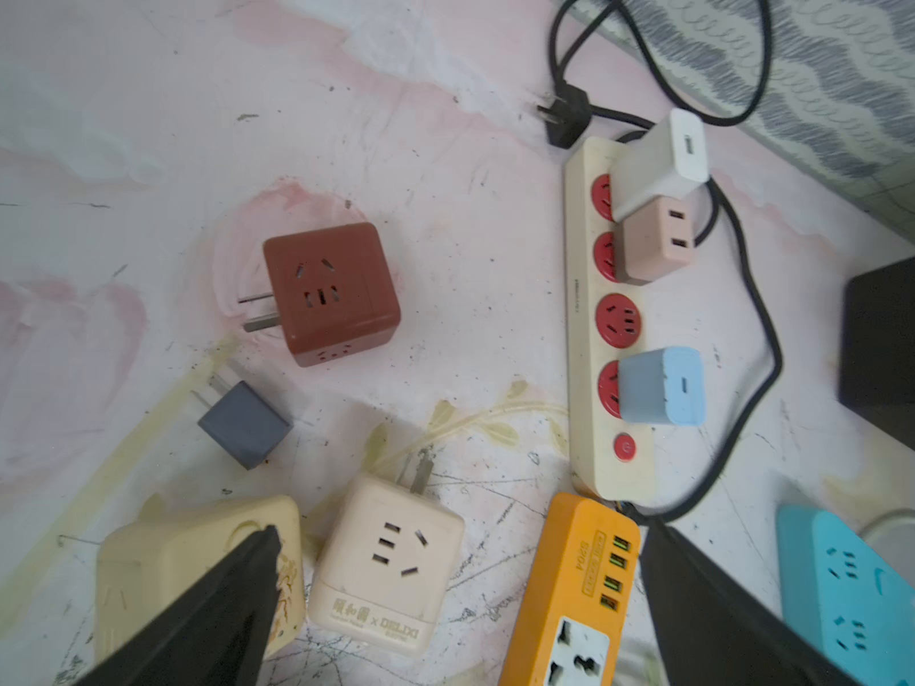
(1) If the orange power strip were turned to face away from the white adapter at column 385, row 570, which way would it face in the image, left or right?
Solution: right
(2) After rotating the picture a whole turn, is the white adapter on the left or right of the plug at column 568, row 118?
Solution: left
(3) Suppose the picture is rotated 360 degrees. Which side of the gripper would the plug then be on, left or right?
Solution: right
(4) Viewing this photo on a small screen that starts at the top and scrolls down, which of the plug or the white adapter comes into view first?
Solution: the plug
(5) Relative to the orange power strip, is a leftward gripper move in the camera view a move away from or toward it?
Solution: away from
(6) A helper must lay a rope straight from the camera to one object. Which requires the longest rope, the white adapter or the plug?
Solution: the plug
